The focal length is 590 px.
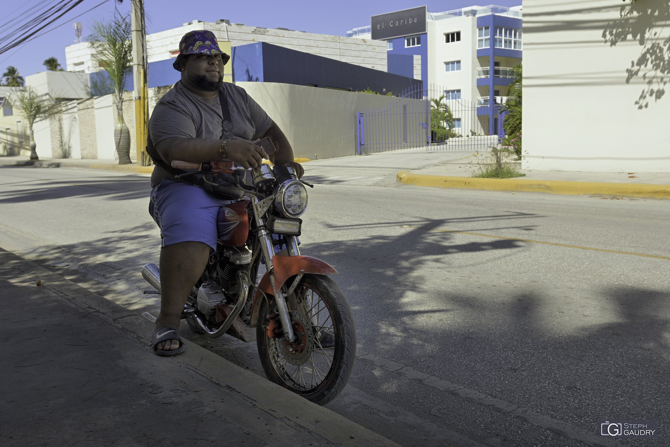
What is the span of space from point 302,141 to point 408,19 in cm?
4529

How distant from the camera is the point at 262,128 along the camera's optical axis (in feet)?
11.8

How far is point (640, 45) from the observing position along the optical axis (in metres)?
12.1

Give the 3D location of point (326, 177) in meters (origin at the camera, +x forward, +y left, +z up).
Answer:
(15.60, 0.24, 1.23)

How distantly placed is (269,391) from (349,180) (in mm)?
11924

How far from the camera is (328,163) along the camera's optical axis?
21.5 metres

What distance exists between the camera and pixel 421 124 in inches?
1415

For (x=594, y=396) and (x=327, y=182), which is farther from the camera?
(x=327, y=182)

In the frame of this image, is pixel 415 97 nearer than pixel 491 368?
No

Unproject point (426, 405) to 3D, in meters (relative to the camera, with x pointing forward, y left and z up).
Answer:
(2.85, -0.44, -0.88)

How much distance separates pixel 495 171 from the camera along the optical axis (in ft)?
40.5

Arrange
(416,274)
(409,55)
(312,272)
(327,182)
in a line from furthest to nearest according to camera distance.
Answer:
(409,55)
(327,182)
(416,274)
(312,272)

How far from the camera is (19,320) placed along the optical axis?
3789mm

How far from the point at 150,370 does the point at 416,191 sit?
9.36 meters

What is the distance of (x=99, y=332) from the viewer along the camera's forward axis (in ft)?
11.5

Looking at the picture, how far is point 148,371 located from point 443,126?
4407 centimetres

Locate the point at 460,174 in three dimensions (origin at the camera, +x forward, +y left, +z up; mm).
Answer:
(13398, -2861, 1112)

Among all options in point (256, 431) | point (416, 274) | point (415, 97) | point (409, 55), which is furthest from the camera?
point (409, 55)

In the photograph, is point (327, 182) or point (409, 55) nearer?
point (327, 182)

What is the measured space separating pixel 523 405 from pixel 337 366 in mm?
919

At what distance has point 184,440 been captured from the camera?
87.4 inches

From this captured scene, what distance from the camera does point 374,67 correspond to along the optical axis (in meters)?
43.7

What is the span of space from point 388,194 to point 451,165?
600 cm
